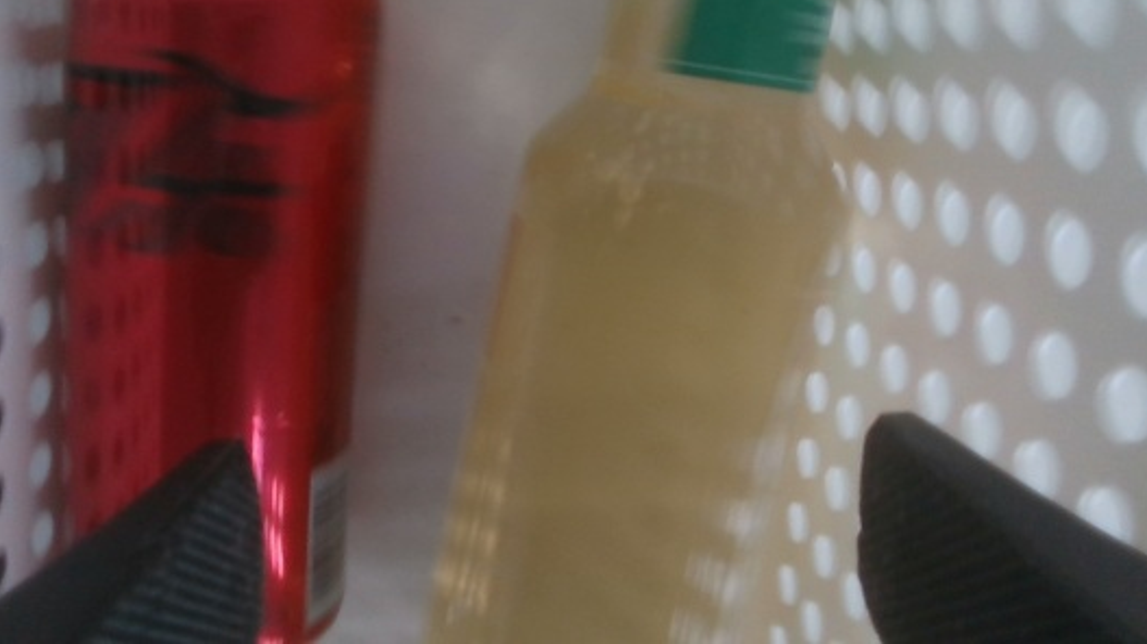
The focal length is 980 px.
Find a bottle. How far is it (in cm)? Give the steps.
Pixel: (677, 223)
Opposite edges: (513, 229), (814, 287)
Span in the image = sqrt((814 - 513)^2 + (287 - 229)^2) = 307 px
True span ≈ 6.1 cm
Distance from the camera = focal length * true span / span in the image = 980 * 6.1 / 307 = 19.5 cm
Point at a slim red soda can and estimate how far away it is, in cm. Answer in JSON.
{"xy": [223, 11], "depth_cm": 17.7}
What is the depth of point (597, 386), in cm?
19.0
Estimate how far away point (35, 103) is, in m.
0.198
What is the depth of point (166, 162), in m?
0.180
